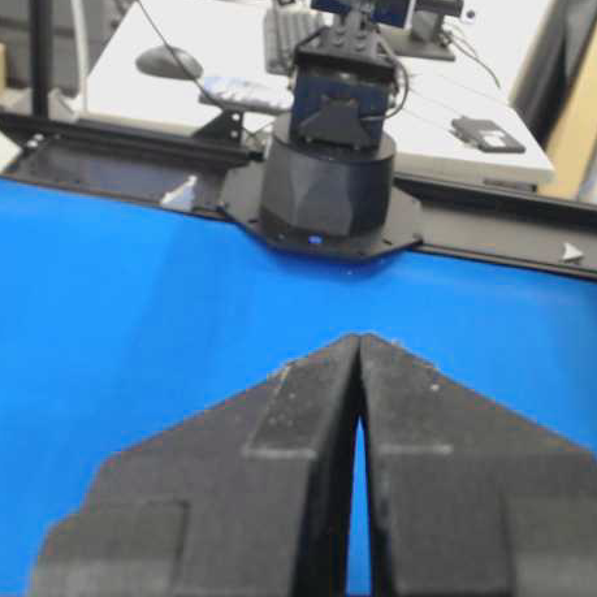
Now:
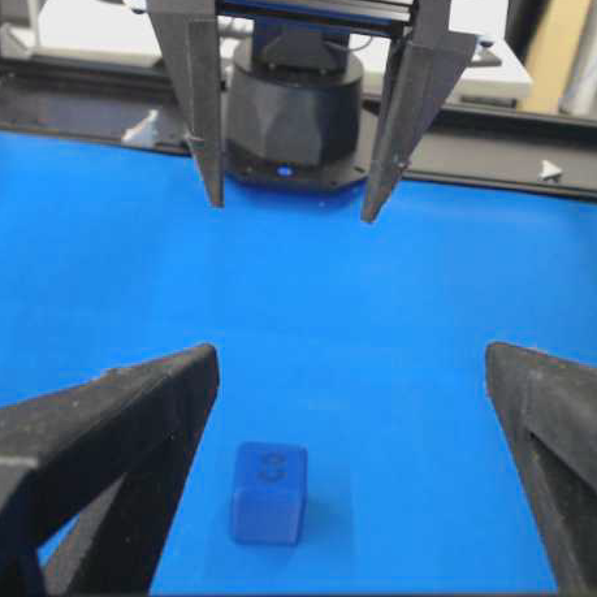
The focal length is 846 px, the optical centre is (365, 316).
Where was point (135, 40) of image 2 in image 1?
[176, 111]
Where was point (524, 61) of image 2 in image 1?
[546, 150]
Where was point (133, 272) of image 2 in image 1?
[165, 327]
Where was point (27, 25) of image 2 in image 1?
[77, 93]
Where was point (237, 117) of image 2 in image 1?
[272, 186]
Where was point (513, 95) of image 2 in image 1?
[534, 180]
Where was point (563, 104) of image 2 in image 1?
[582, 192]
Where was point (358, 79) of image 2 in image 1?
[390, 156]
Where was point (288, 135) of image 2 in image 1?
[320, 206]
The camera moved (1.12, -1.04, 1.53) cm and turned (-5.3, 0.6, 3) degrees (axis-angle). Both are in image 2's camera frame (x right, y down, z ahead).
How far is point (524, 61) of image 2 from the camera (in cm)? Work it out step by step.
In image 1: (546, 150)
Lens distortion: small
Corrected for the turn = (546, 150) rotated by (5.3, -0.6, -3) degrees = (530, 58)
Shift in x = 530 - 524 = 6 px, too small to triangulate
Depth by eye ≈ 195.8 cm
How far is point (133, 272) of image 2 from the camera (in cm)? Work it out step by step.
In image 1: (165, 327)
Lens distortion: small
Corrected for the turn = (165, 327) rotated by (5.3, -0.6, -3) degrees = (154, 259)
Shift in x = 154 - 133 = 21 px
Pixels from centre = 154 - 365 = -211 px
Depth = (focal length * move right - pixels from centre * move ahead) / shift = (846 * 1.12 - (-211) * 1.53) / 21 = (947.52 - (-322.83)) / 21 = 1270.35 / 21 = 60.5 cm
